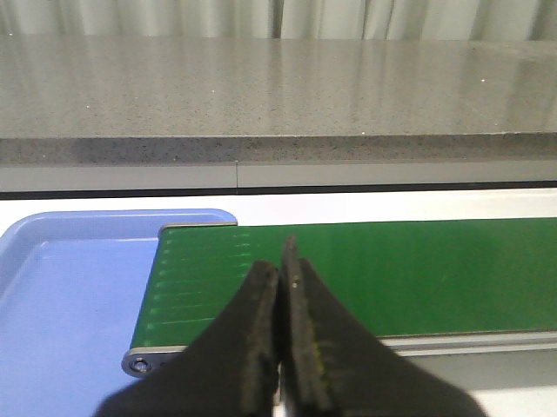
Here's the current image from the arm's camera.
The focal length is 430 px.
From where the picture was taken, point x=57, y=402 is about 0.339 m away.
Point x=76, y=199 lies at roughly 0.605 m from the camera.
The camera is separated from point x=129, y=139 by 0.564 m.
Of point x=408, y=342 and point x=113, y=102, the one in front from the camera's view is point x=408, y=342.
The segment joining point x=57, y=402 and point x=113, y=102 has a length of 0.463 m.
